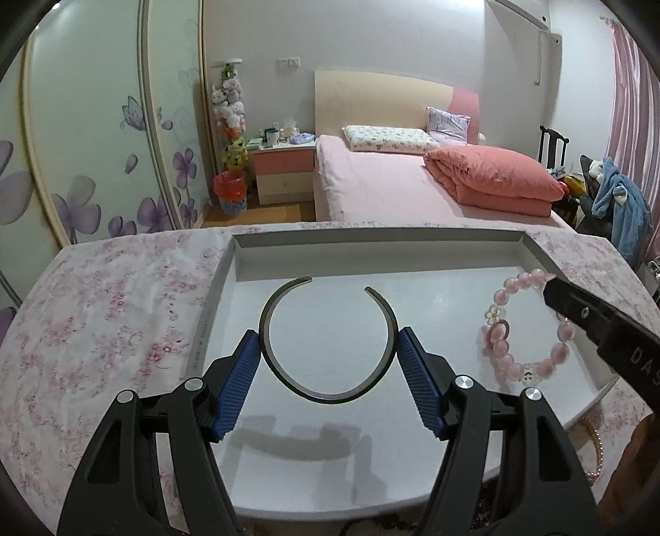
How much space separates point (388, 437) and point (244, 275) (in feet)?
0.576

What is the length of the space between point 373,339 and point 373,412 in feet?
0.179

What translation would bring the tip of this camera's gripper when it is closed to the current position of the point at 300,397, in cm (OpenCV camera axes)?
(-1.7, 4.5, 1.1)

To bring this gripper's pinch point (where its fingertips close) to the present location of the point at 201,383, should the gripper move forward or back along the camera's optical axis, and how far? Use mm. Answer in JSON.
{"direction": "back", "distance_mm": 61}

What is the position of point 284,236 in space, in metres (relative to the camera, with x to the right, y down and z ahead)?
(-0.040, -0.028, 0.223)

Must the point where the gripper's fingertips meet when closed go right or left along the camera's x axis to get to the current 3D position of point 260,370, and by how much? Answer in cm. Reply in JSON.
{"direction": "left", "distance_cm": 4.5}

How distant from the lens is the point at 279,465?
0.107 metres

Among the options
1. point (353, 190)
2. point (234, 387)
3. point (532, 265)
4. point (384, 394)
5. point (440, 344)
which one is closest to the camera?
point (234, 387)

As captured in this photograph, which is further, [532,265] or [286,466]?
[532,265]

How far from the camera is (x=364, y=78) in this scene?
5.156ft

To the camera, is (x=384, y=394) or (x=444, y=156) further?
(x=444, y=156)

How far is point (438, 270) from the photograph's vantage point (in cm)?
23.2

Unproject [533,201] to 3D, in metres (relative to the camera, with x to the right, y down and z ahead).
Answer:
(1.055, -0.342, 0.971)

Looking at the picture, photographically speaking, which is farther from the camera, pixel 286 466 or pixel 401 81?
pixel 401 81

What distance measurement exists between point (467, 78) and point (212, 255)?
255.1 cm

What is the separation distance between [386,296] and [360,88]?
201.7 cm

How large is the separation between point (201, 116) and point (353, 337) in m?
2.109

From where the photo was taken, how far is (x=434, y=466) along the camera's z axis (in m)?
0.103

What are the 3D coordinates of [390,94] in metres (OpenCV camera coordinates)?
(0.493, -1.388, 1.653)

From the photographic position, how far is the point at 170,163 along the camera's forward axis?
1212 mm

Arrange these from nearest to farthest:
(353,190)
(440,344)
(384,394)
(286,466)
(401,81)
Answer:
(286,466) < (384,394) < (440,344) < (353,190) < (401,81)

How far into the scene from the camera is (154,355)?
0.155m

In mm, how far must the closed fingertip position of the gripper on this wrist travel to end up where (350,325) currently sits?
57

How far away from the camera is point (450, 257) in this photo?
0.782ft

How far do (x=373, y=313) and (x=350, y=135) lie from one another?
169.6cm

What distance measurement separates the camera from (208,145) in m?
1.755

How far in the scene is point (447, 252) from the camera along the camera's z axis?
23.9 centimetres
